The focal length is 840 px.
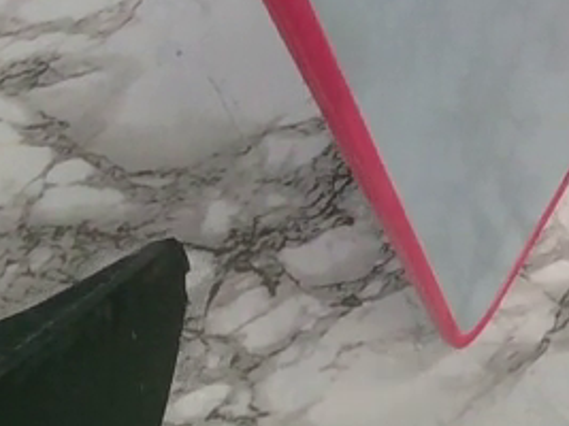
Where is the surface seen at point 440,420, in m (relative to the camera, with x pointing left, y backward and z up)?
(-0.062, -0.332, -0.082)

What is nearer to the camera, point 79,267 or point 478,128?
point 478,128

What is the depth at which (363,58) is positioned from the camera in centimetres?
16.0

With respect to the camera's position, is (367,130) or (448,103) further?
(448,103)

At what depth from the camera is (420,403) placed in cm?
33.3

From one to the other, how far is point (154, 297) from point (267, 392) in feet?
0.67

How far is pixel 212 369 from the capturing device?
0.34 m

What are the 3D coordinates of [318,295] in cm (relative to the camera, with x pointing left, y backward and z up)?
(-1.5, -34.2, -3.3)

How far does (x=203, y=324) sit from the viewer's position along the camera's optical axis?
0.34m

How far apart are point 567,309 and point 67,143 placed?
21.6cm

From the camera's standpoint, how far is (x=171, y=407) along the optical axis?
1.093ft

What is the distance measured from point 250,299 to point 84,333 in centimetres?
23.0

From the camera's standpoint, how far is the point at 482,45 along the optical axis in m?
0.20

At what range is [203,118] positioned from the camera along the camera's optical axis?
359mm

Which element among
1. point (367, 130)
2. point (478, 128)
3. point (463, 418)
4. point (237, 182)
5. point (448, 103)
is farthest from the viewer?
point (237, 182)

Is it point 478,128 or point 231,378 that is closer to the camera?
point 478,128

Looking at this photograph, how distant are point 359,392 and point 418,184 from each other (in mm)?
147

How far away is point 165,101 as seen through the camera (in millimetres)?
360

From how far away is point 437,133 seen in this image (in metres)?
0.20

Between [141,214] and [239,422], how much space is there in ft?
0.30

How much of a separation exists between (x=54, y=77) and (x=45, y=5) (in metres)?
0.03

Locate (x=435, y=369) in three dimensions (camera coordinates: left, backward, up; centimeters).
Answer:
(-6.1, -33.6, -6.3)

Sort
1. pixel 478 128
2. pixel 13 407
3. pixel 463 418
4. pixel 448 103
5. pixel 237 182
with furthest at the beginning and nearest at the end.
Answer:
pixel 237 182, pixel 463 418, pixel 478 128, pixel 448 103, pixel 13 407
